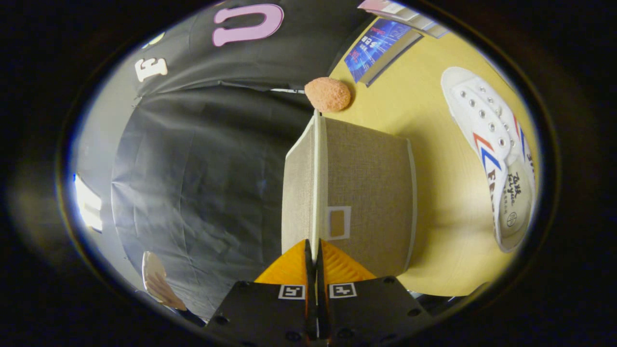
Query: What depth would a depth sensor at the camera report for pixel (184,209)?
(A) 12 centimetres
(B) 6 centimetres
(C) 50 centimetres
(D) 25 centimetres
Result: C
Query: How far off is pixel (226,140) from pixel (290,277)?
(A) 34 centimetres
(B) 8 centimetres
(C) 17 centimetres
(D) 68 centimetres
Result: D
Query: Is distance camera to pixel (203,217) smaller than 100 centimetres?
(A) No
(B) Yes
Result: B
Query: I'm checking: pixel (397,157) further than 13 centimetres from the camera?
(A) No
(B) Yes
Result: B
